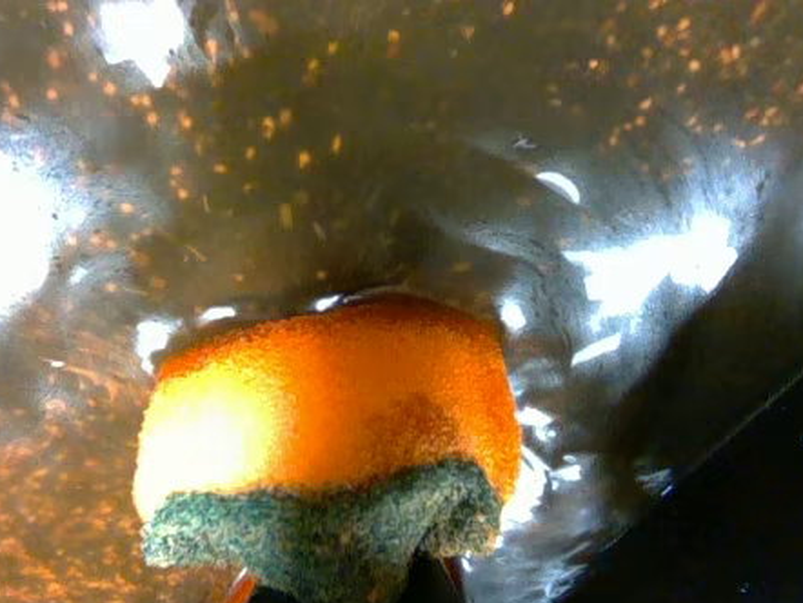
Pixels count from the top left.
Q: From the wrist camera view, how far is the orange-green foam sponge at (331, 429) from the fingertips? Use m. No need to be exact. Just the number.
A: 0.03
